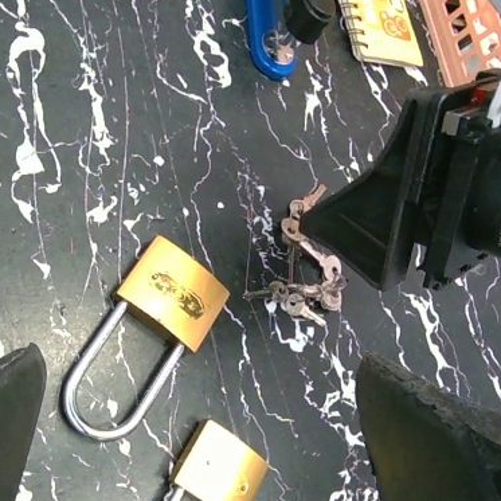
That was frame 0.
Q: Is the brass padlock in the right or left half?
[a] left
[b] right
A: a
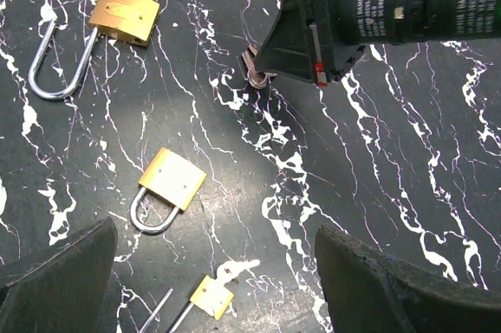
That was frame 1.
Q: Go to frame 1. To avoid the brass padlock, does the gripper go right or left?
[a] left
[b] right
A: b
